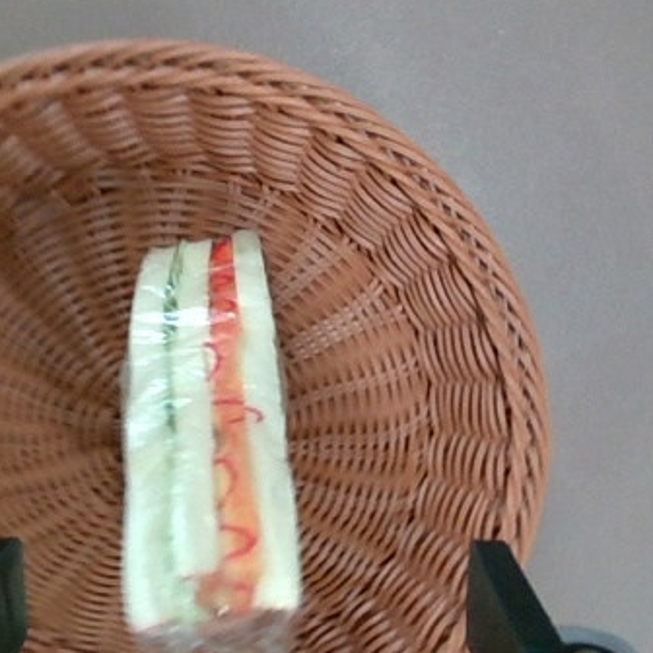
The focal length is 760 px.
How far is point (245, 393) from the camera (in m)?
0.240
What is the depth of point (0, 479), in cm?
31.7
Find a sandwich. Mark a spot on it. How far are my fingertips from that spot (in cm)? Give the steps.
Where the fingertips would meet: pixel (252, 551), depth ≈ 16.3 cm
Sandwich: pixel (206, 444), depth ≈ 23.2 cm
Forward = object depth - fingertip depth = 23.2 - 16.3 = 6.9 cm
Right of the fingertips ≈ -1.9 cm
Down from the fingertips ≈ -1.1 cm
Distance = √(forward² + right² + down²) = √(6.9² + (-1.9)² + (-1.1)²) = 7.2 cm
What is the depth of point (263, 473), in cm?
23.0
